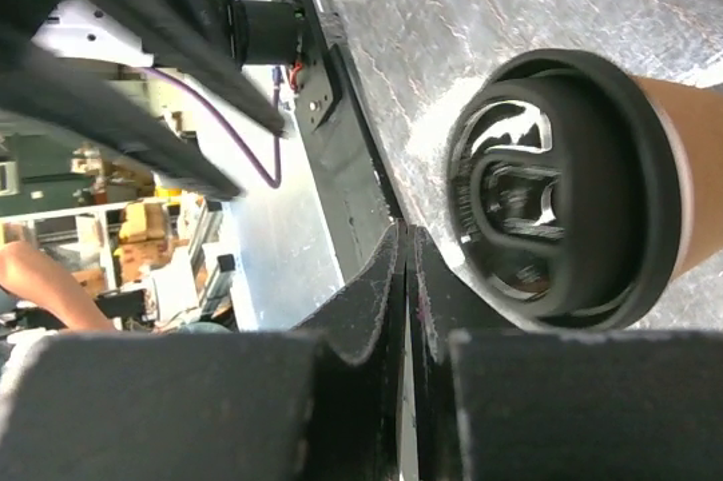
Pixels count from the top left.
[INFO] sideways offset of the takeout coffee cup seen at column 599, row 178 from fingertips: Right 5 centimeters.
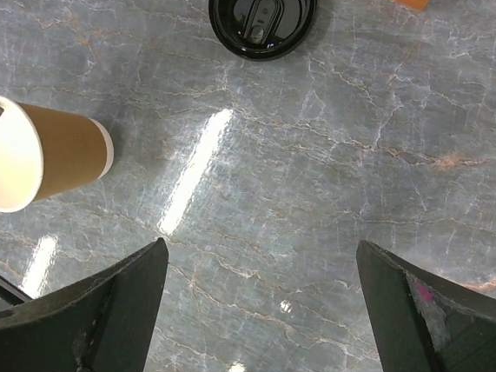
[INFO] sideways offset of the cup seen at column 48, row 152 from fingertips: Left 16 centimeters.
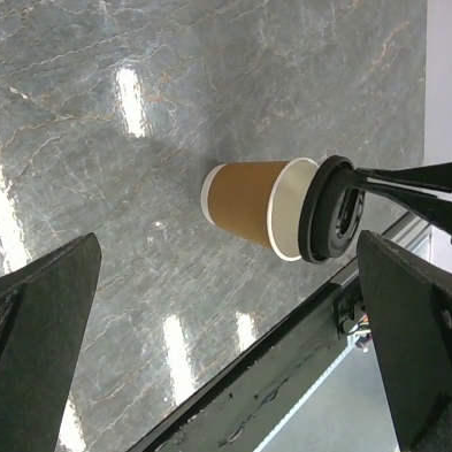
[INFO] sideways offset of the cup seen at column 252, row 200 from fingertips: Right 2 centimeters.
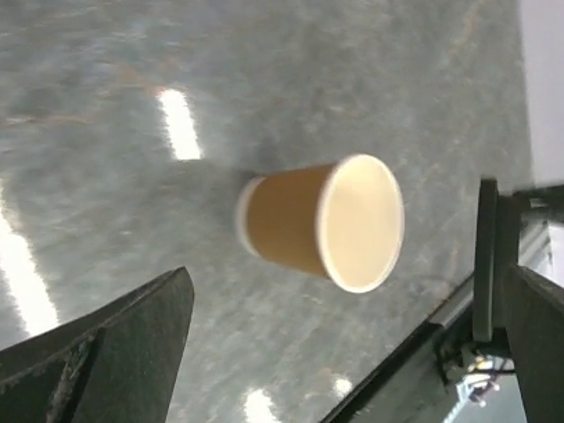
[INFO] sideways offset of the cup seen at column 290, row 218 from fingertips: Left 4 centimeters.
